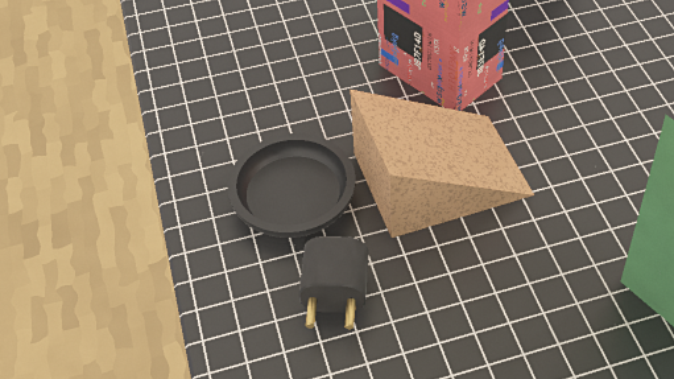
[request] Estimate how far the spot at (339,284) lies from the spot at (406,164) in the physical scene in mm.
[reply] 71mm
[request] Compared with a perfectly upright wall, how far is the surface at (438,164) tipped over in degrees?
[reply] 58°
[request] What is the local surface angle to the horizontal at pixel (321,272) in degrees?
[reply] 4°
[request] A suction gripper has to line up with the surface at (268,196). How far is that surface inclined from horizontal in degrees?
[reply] 0°
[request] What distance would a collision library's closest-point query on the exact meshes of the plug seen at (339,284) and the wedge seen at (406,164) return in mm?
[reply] 21mm
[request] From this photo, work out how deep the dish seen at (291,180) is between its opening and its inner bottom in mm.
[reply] 10mm
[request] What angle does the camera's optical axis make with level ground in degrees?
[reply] 51°
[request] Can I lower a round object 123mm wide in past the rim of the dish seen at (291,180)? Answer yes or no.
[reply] no
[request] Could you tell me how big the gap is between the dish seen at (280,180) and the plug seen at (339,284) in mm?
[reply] 12mm
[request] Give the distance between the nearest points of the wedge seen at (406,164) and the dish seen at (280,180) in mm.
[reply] 6mm
